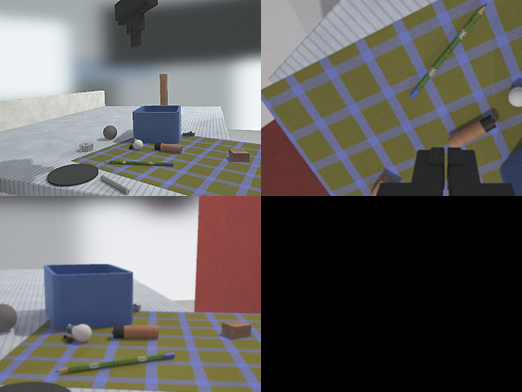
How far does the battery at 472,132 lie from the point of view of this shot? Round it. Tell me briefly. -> Depth: 37 centimeters.
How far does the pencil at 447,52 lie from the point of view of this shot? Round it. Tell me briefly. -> Depth: 36 centimeters.
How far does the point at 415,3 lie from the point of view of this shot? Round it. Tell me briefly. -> Depth: 35 centimeters.
